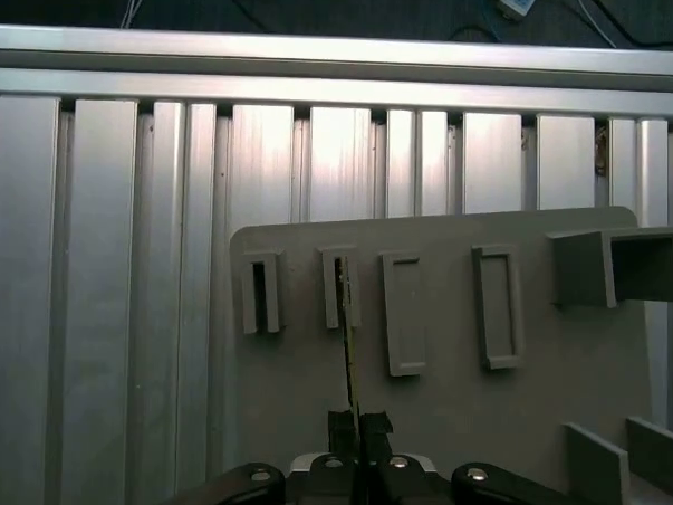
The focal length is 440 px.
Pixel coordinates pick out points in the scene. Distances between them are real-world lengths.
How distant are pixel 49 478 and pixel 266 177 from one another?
0.606ft

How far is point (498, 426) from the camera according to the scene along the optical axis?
21.7 cm

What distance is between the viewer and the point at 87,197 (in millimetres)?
222

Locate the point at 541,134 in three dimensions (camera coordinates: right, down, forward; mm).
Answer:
(108, -62, 235)

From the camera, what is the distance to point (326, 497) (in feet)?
0.316

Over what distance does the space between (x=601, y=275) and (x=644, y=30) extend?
4.300 ft

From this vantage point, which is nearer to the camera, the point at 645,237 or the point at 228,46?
the point at 645,237

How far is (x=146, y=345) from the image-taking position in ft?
0.717

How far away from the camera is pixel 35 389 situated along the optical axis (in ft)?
0.701

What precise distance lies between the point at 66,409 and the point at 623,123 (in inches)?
12.75

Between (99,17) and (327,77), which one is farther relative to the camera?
(99,17)

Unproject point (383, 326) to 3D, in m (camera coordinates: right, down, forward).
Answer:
(0.023, 0.036, 0.215)

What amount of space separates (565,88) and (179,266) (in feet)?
0.733

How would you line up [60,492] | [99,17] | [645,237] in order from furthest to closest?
[99,17], [60,492], [645,237]

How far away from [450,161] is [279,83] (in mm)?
98

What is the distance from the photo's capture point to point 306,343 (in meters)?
0.215

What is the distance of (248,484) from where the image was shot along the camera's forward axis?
10.0cm

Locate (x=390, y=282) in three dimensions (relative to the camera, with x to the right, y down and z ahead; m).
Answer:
(0.025, 0.014, 0.208)

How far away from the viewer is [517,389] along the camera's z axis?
21.9 cm

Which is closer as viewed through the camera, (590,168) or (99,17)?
(590,168)

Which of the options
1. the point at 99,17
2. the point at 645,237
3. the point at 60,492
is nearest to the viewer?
the point at 645,237

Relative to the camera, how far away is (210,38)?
228 millimetres

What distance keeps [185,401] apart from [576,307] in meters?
0.202
